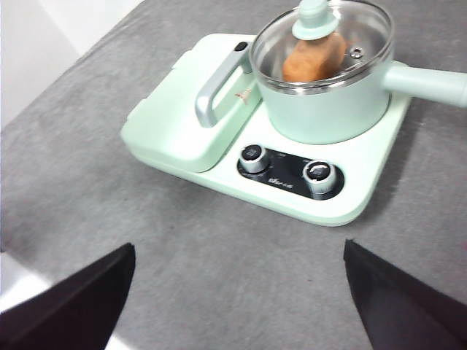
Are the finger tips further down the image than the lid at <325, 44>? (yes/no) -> Yes.
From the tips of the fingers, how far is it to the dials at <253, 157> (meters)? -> I'd put it at 0.275 meters.
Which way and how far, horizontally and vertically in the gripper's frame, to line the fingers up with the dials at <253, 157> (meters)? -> In the end effector's frame, pointing the fingers straight at the dials at <253, 157> calls for a shift of 0.017 meters to the right and 0.051 meters down.
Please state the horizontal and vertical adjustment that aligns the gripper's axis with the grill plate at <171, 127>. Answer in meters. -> The in-plane displacement from the gripper axis to the grill plate at <171, 127> amounts to 0.093 meters to the left and 0.031 meters down.
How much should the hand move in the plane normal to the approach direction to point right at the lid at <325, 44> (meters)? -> The alignment correction needed for the lid at <325, 44> in gripper coordinates is 0.094 meters to the right and 0.074 meters up.
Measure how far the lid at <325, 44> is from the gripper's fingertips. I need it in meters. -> 0.311 meters, roughly.
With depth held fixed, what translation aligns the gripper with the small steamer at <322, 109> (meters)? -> Correction is 0.088 meters to the right and 0.009 meters up.
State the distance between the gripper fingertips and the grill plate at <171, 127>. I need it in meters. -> approx 0.354 meters
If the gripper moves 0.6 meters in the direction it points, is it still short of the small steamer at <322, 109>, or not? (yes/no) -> No
